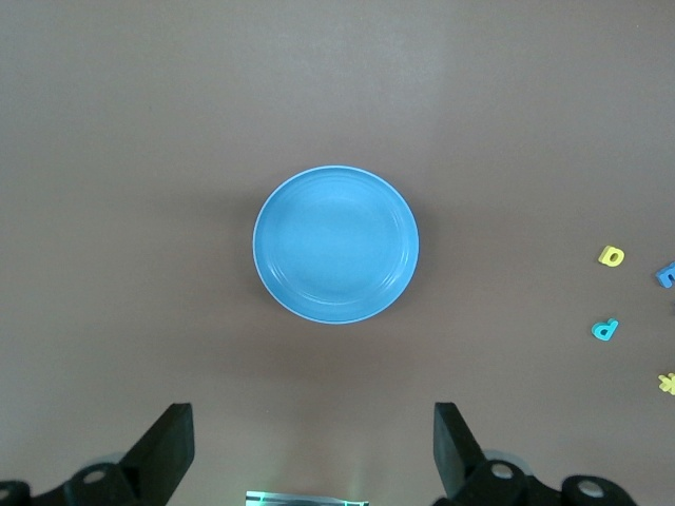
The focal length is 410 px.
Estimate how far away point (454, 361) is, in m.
0.567
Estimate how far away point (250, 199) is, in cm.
49.2
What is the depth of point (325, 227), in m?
0.499
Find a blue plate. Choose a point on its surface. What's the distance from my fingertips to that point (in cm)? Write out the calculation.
Where the fingertips would meet: at (315, 412), depth ≈ 16.4 cm
Blue plate: at (335, 241), depth ≈ 50.5 cm
Ahead = object depth - fingertip depth = 50.5 - 16.4 = 34.1 cm
Right of the fingertips ≈ 0.4 cm
Down from the fingertips ≈ -8.2 cm
Total distance = √(ahead² + right² + down²) = √(34.1² + 0.4² + (-8.2)²) = 35.1 cm
